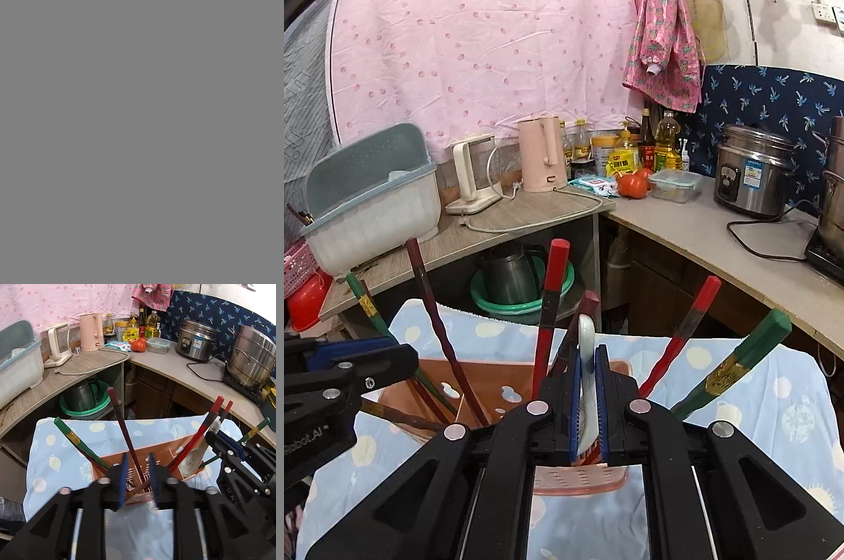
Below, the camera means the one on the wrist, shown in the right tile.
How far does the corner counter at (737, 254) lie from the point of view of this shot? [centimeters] Roughly 47.1 centimeters.
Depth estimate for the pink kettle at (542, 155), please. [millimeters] It's about 750 millimeters away.
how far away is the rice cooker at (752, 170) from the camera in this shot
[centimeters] The rice cooker at (752, 170) sits about 53.6 centimeters away.
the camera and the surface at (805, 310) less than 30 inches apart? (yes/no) yes
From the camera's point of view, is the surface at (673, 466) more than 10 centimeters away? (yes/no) no
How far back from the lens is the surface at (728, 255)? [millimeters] The depth is 473 millimeters.
